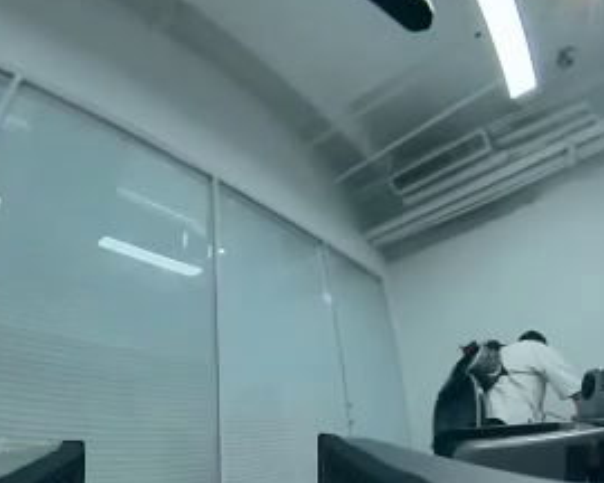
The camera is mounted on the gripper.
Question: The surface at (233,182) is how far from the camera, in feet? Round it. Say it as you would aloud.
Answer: Six feet

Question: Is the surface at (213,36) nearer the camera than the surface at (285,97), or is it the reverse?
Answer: The surface at (213,36)

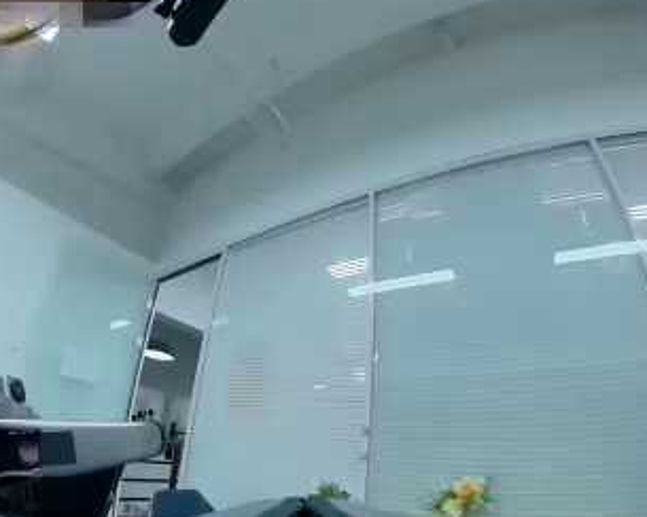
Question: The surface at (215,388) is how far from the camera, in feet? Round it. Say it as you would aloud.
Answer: Five feet

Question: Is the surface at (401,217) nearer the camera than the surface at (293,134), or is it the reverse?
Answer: The surface at (401,217)

